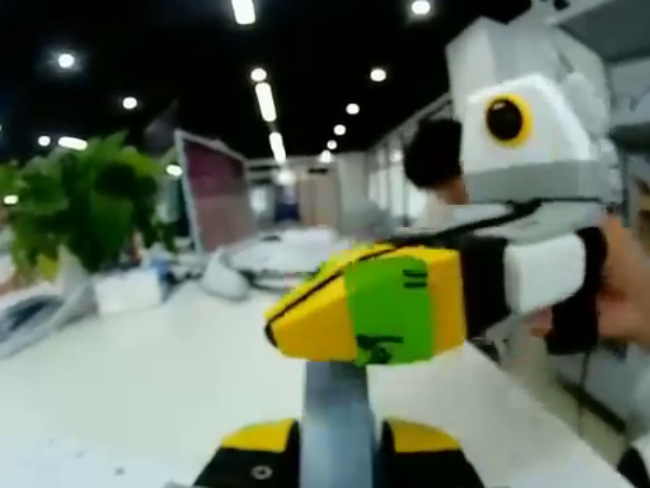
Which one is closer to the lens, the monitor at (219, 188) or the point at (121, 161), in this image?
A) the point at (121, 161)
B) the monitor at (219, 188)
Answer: A
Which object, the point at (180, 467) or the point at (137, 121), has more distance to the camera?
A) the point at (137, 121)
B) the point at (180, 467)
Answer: A
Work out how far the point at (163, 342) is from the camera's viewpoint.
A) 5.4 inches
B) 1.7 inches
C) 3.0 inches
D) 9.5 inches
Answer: D
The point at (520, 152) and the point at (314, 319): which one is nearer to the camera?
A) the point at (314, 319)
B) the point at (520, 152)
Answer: A
